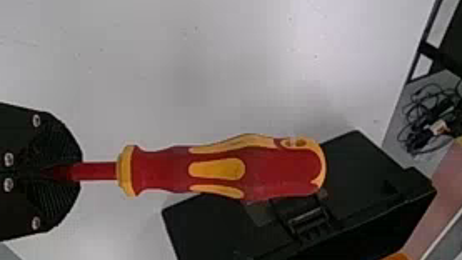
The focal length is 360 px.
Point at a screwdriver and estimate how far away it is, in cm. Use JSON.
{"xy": [251, 169], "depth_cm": 17.5}
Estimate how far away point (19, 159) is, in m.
0.143
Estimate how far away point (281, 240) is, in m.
0.448
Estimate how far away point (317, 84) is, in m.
0.460
